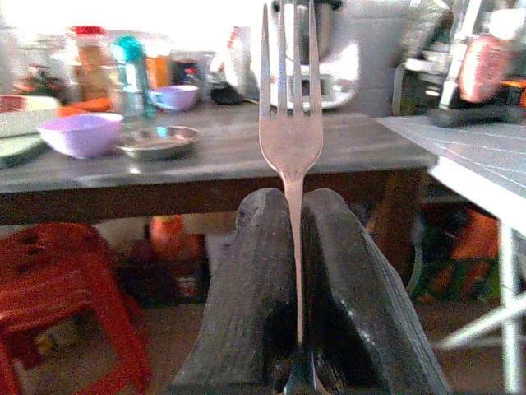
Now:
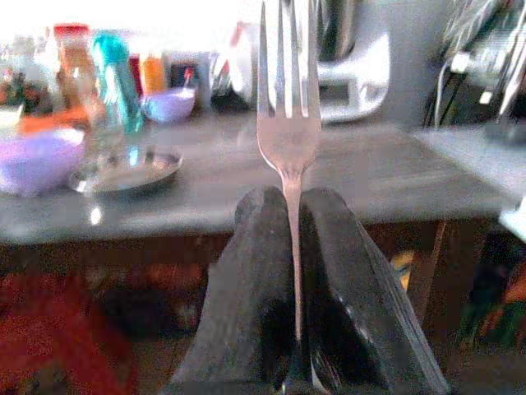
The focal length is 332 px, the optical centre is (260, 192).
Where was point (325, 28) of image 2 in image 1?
[305, 36]
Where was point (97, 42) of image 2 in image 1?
[118, 41]
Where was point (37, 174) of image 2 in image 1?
[92, 141]
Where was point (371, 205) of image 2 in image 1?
[339, 160]
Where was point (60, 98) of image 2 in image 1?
[77, 89]
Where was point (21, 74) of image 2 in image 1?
[46, 68]
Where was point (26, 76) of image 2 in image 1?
[51, 69]
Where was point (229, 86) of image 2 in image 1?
[225, 81]
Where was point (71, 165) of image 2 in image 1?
[113, 136]
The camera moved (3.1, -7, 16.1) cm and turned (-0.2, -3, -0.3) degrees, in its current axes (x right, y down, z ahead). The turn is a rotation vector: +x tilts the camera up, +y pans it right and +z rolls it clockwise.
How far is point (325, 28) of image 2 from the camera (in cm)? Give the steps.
Match in image 1: (305, 36)
Lens distortion: small
Without the rotation = (305, 36) rotated by (0.2, 3, 0.3) degrees = (324, 34)
Parallax in y = 34 − 28 = 6 px, too small to triangulate
Depth ≈ 71.1 cm
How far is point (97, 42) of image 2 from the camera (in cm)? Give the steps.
Match in image 1: (118, 41)
Lens distortion: small
Without the rotation = (118, 41) rotated by (0.2, 3, 0.3) degrees = (139, 42)
Parallax in x = 139 − 97 = 42 px
Pixels from centre = 139 − 260 = -121 px
Depth = (focal length × move right − pixels from centre × move ahead) ÷ parallax = (332 × 3.1 − (-121) × 16.1) ÷ 42 = (1029.2 − (-1948.1)) ÷ 42 = 2977.3 ÷ 42 = 70.9 cm
